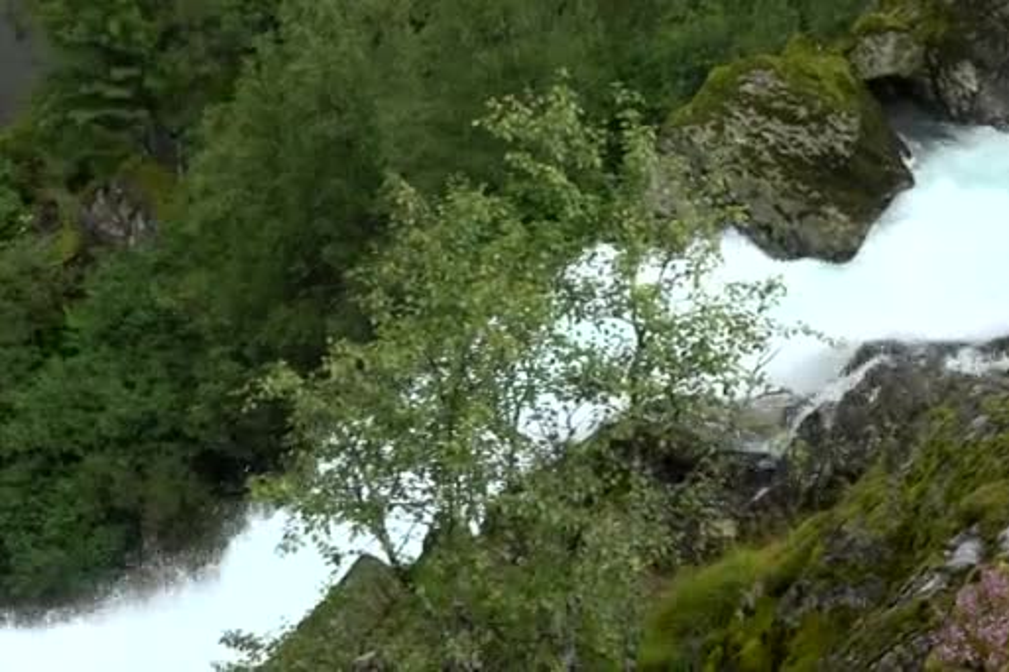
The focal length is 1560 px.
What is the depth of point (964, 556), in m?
9.375
